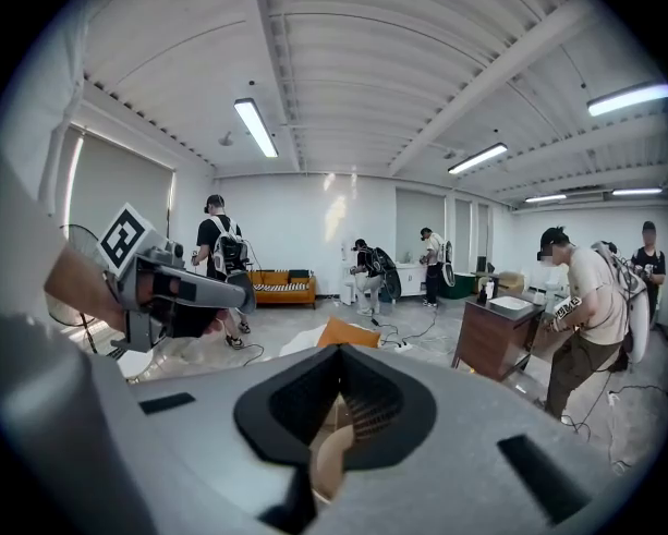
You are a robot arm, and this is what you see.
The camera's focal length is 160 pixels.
The camera is separated from the point at (x=411, y=253) by 3.90 meters.
The distance of the point at (x=275, y=328) from the point at (x=408, y=306) is about 2.59 meters.
The z-distance from the camera to the point at (x=461, y=186) is 3.46 meters.
The camera depth at the point at (x=445, y=314) is 2.70 meters.
The depth of the point at (x=408, y=306) exceeds that of the point at (x=391, y=330) by 0.91 meters.
Seen from the camera, of the point at (x=338, y=167) and the point at (x=275, y=328) the further one is the point at (x=338, y=167).
